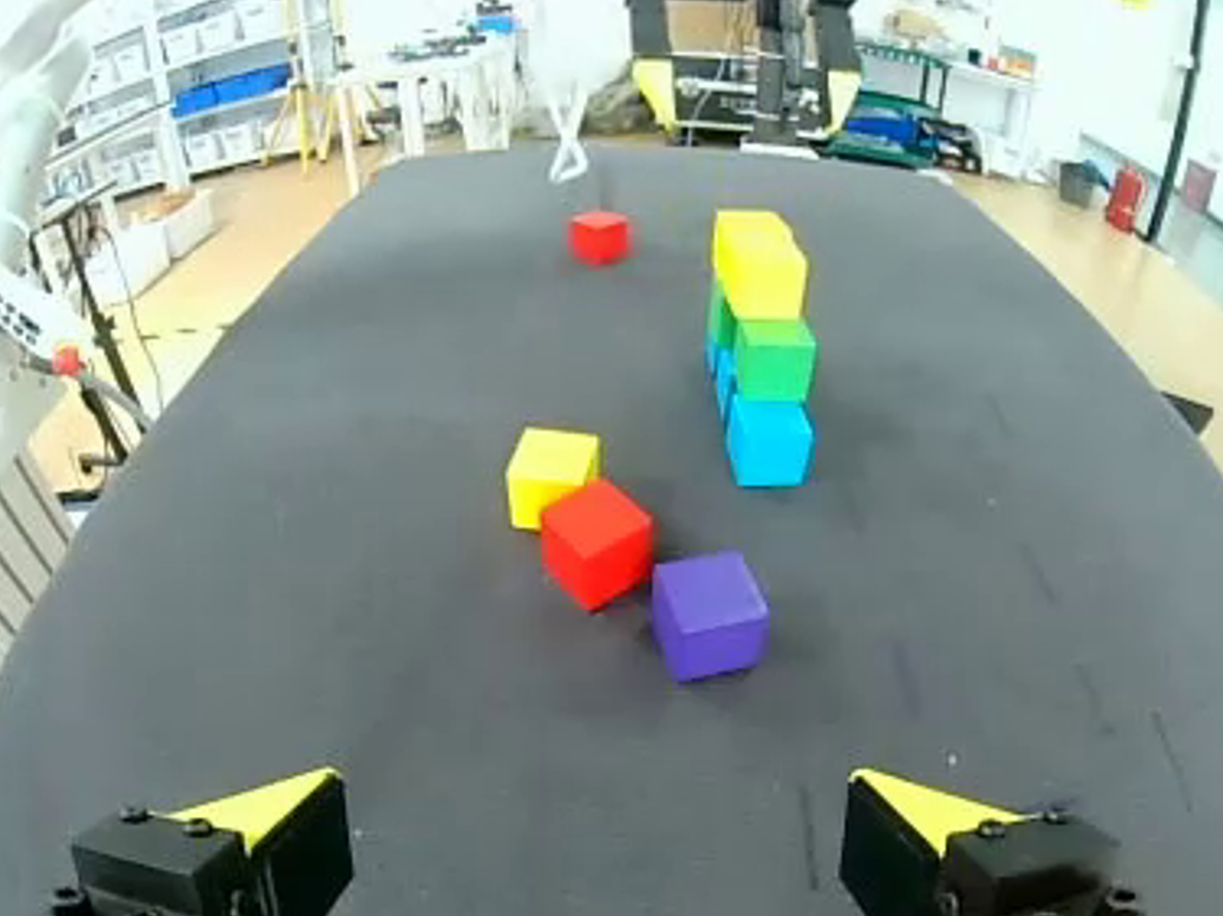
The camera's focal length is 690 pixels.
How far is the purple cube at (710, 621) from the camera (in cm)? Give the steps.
True size ≈ 4.2 cm
Opposite edges: (699, 555), (721, 677)
Size in the image = √((721 − 699)² + (677 − 555)²) = 124 px
Depth = focal length × true size ÷ size in the image = 690 × 4.2 ÷ 124 = 23.4 cm
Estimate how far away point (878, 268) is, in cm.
48.3
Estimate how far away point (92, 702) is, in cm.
21.2
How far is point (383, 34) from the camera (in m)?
3.194
